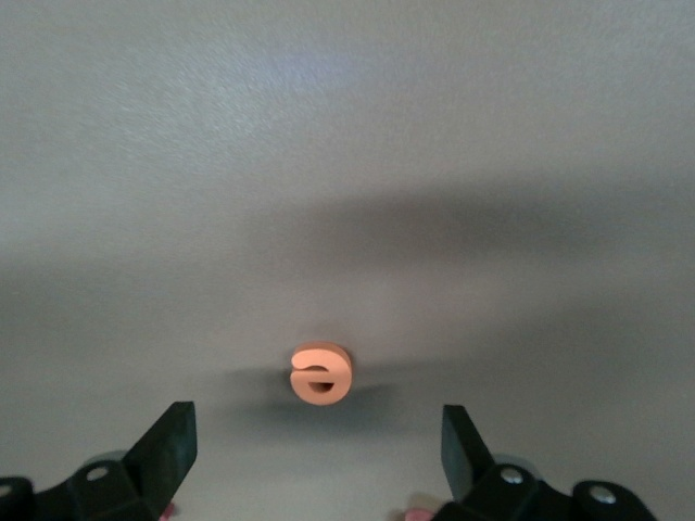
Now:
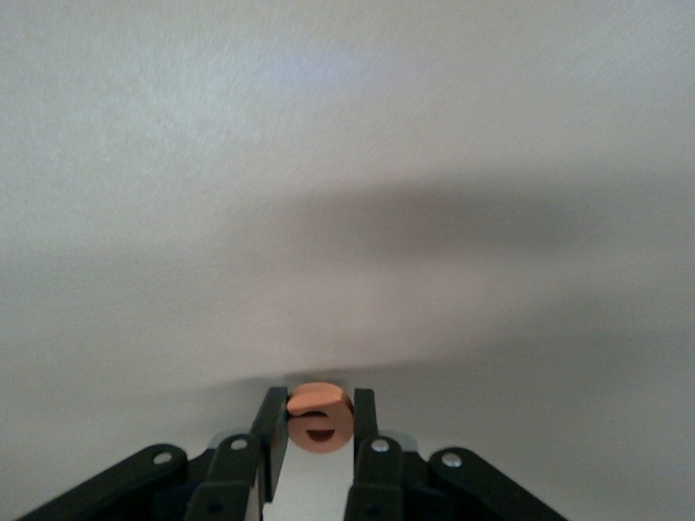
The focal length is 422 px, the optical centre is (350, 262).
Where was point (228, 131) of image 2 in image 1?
[250, 75]
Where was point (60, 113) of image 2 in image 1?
[83, 62]
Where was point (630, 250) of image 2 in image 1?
[661, 188]
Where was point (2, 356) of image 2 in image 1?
[28, 312]
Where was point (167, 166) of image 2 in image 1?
[189, 113]
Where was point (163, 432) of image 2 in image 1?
[186, 388]
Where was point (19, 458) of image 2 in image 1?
[45, 416]
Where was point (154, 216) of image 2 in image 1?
[176, 164]
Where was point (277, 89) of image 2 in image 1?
[298, 30]
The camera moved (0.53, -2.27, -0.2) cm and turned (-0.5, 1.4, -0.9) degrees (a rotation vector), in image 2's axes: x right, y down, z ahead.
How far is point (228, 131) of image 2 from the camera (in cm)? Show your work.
Same point in image 1: (250, 75)
Lens distortion: small
Without the rotation = (250, 75) rotated by (0.5, -1.4, 0.9) degrees = (242, 68)
Disparity in y = 68 − 131 = -63 px
Pixels from centre = 68 − 262 = -194 px
Depth = (focal length × move down − pixels from centre × move ahead) ÷ disparity = (422 × (-2.27) − (-194) × (-0.2)) ÷ (-63) = (-957.94 − 38.8) ÷ (-63) = -996.74 ÷ (-63) = 15.8 cm
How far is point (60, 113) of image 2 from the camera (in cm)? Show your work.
Same point in image 1: (83, 62)
Lens distortion: small
Without the rotation = (83, 62) rotated by (0.5, -1.4, 0.9) degrees = (70, 50)
Disparity in y = 50 − 113 = -63 px
Pixels from centre = 50 − 262 = -212 px
Depth = (focal length × move down − pixels from centre × move ahead) ÷ disparity = (422 × (-2.27) − (-212) × (-0.2)) ÷ (-63) = (-957.94 − 42.4) ÷ (-63) = -1000.34 ÷ (-63) = 15.9 cm
